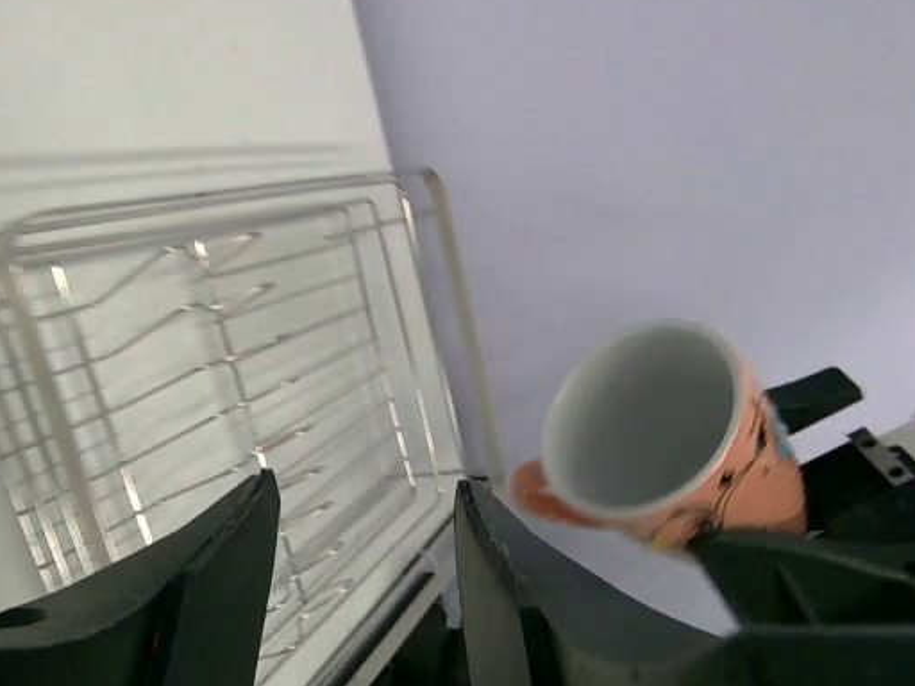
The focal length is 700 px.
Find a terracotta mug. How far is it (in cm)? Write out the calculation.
Pixel: (667, 449)
Edges: (543, 454), (778, 419)
Size in pixels = √((778 - 543)² + (454 - 419)²) = 238 px
Actual size ≈ 8.3 cm
Distance from the camera = focal length × actual size / size in pixels = 700 × 8.3 / 238 = 24.4 cm
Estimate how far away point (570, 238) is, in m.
0.734
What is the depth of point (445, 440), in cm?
80.0
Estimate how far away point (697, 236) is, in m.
0.678
